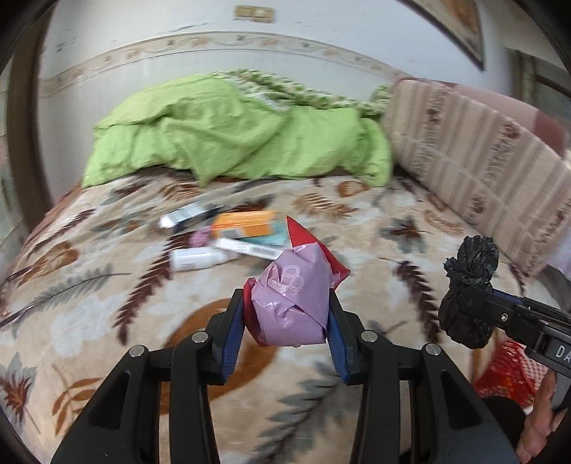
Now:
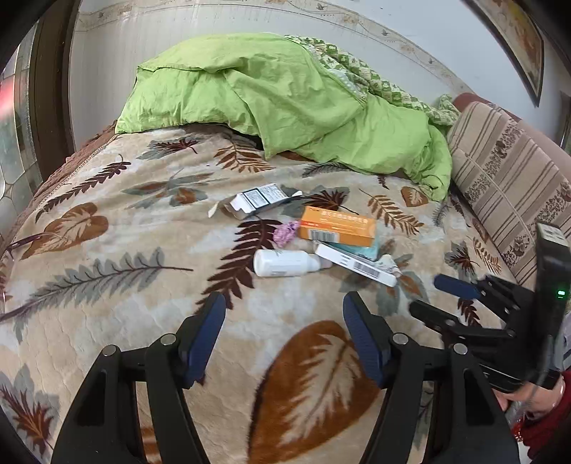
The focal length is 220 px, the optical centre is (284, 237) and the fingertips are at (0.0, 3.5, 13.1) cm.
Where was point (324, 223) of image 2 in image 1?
[230, 223]
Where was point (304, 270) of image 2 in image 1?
[209, 261]
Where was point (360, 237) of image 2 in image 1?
[260, 226]
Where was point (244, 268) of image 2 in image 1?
[165, 267]
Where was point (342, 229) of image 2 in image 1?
[243, 224]
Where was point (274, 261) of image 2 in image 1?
[182, 257]
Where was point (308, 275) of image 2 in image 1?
[218, 266]
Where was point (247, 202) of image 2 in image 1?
[170, 220]
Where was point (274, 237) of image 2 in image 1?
[190, 242]
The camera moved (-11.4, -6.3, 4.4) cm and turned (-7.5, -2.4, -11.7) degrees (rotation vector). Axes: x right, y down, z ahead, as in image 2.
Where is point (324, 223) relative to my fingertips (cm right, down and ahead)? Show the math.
In image 1: (230, 223)
Lens distortion: small
Without the rotation = (230, 223) rotated by (7.5, 2.4, 11.7) degrees = (246, 184)
Shift in x = 246 - 324 = -78 px
Pixels from centre = 246 - 284 = -38 px
Depth = (focal length · move right - pixels from centre · move ahead) / shift = (220 · (-11.4) - (-38) · 4.4) / (-78) = (-2508 - (-167.2)) / (-78) = -2340.8 / (-78) = 30.0 cm
Right of the camera = (x - centre x) · depth / focal length = (324 - 284) · 30.0 / 220 = 5.5 cm
Down from the camera = (y - centre y) · depth / focal length = (223 - 237) · 30.0 / 220 = -1.9 cm
Offset = (right, down, depth) - fingertips = (5.5, -1.9, 30.0) - (0.0, 3.5, 13.1) = (5.5, -5.4, 16.9) cm
Would the fingertips close on that exact spot? no
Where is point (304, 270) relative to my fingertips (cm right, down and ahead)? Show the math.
In image 1: (209, 261)
Lens distortion: small
Without the rotation = (209, 261) rotated by (7.5, 2.4, 11.7) degrees = (219, 218)
Shift in x = 219 - 304 = -85 px
Pixels from centre = 219 - 284 = -65 px
Depth = (focal length · move right - pixels from centre · move ahead) / shift = (220 · (-11.4) - (-65) · 4.4) / (-85) = (-2508 - (-286)) / (-85) = -2222 / (-85) = 26.1 cm
Right of the camera = (x - centre x) · depth / focal length = (304 - 284) · 26.1 / 220 = 2.4 cm
Down from the camera = (y - centre y) · depth / focal length = (270 - 237) · 26.1 / 220 = 3.9 cm
Offset = (right, down, depth) - fingertips = (2.4, 3.9, 26.1) - (0.0, 3.5, 13.1) = (2.4, 0.4, 13.0) cm
Would the fingertips close on that exact spot? no
